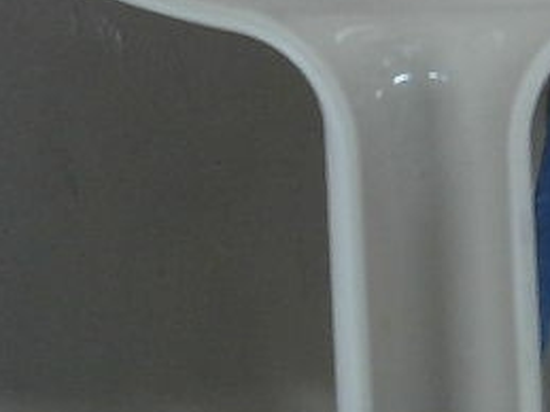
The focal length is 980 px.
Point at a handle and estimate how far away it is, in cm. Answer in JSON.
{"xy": [425, 100], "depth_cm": 15.1}
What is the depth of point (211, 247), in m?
0.211
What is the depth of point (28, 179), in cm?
20.4
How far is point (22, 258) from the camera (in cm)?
20.7
